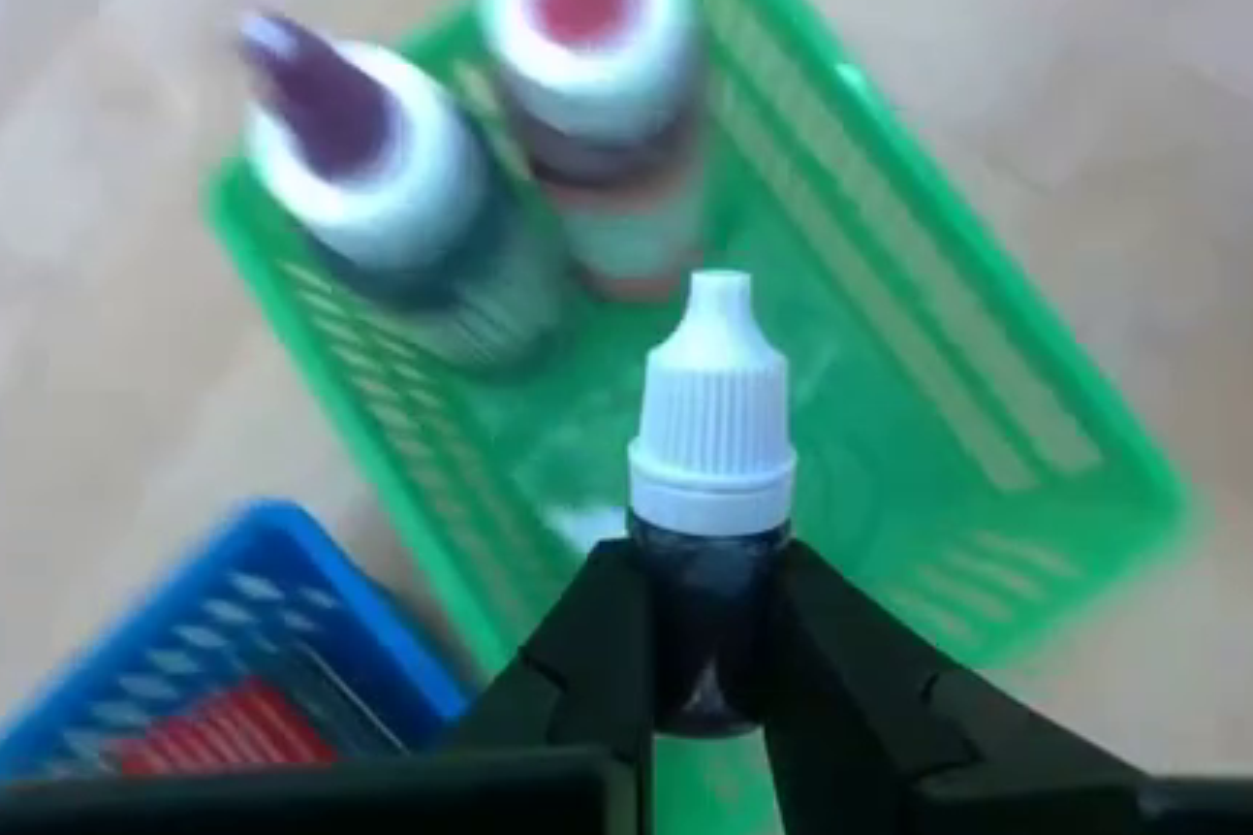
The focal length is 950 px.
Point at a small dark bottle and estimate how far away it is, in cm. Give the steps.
Location: (710, 449)
Opposite edges: (712, 272), (712, 734)
Size in the image = 734 − 272 = 462 px
Actual size ≈ 4.6 cm
Depth = focal length × actual size / size in the image = 950 × 4.6 / 462 = 9.5 cm
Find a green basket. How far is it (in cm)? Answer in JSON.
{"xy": [989, 487], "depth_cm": 19.8}
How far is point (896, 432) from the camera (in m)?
0.211
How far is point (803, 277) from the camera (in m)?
0.217
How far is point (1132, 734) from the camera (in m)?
0.200
